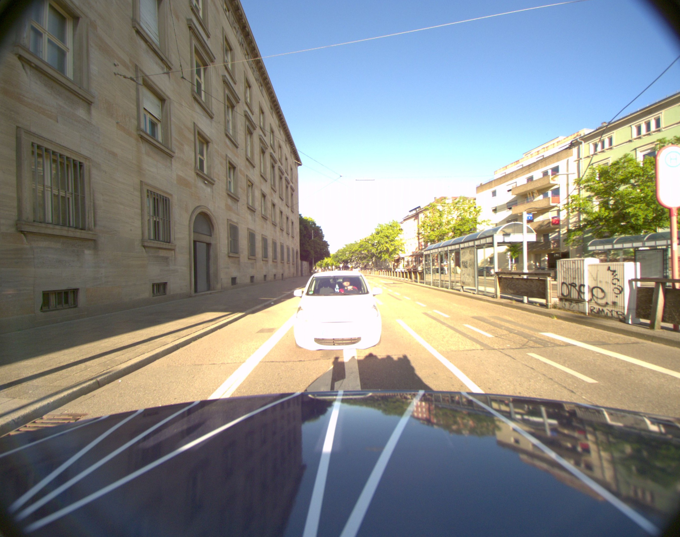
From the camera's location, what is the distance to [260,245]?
2156cm

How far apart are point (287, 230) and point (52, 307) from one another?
26.6 meters

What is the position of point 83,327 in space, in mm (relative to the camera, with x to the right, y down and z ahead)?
(-6972, 1510, 6448)

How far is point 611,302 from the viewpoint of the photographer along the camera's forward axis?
215 inches

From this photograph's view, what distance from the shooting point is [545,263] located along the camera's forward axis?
105 ft

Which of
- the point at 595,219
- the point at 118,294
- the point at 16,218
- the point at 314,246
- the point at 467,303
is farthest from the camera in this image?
the point at 314,246

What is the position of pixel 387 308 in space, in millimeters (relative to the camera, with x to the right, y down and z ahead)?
(1846, 1485, 9542)

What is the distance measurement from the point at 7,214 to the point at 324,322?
7.59m

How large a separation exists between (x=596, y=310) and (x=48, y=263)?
44.9ft

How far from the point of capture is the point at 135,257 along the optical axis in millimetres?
8600

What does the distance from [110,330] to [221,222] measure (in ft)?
31.5

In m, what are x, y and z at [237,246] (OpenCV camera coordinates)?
(-7.28, -1.70, 16.72)

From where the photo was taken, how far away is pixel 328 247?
7025cm

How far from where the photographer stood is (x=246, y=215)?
18620 mm

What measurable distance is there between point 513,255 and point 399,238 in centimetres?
3824

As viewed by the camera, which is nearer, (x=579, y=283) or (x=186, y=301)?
(x=579, y=283)

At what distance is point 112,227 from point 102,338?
414 cm

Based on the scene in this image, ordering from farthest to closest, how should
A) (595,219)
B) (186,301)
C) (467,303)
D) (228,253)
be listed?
(595,219) → (228,253) → (186,301) → (467,303)

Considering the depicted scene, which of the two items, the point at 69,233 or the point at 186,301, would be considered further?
the point at 186,301

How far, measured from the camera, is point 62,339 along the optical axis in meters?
5.43

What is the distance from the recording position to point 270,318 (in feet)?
27.7

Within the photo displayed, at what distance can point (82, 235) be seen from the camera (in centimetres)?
681
